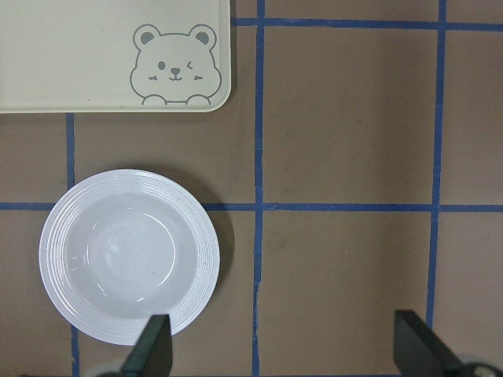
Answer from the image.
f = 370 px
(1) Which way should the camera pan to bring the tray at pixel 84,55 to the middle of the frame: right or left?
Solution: left
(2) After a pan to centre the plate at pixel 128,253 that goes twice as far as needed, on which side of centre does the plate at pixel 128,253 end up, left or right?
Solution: right
